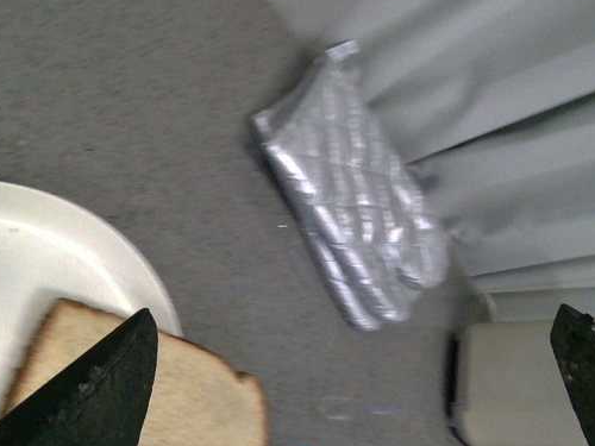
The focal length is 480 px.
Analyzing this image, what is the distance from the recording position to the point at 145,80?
0.981 feet

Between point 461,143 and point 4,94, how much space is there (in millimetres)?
420

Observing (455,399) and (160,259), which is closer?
(160,259)

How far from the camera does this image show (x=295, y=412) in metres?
0.347

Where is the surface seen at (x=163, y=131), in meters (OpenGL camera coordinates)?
(-0.084, 0.058, -0.302)

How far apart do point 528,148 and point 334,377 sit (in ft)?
0.962

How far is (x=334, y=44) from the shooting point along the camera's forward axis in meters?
0.430

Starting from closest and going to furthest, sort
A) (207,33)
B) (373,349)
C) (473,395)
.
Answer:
(207,33) → (373,349) → (473,395)

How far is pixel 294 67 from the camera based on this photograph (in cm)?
43.2

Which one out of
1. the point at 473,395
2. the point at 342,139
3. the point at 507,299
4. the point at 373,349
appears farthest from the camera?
the point at 507,299

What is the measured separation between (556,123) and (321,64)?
0.231 metres

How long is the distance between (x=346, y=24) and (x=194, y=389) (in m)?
0.330

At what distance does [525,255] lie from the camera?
63.1 cm

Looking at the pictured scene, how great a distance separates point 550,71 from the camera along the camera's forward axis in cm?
40.2

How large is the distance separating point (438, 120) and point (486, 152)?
63mm

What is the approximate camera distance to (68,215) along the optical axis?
0.752 ft

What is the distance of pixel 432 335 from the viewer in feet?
1.817

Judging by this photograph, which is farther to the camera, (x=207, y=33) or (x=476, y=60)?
(x=476, y=60)

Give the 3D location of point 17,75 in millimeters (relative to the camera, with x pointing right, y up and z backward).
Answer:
(-139, 73, -237)

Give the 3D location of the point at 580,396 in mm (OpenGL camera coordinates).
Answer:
(56, -34, -91)

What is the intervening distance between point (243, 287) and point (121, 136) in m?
0.126

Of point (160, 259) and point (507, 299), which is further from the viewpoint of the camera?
point (507, 299)

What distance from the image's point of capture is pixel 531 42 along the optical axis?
0.398 m
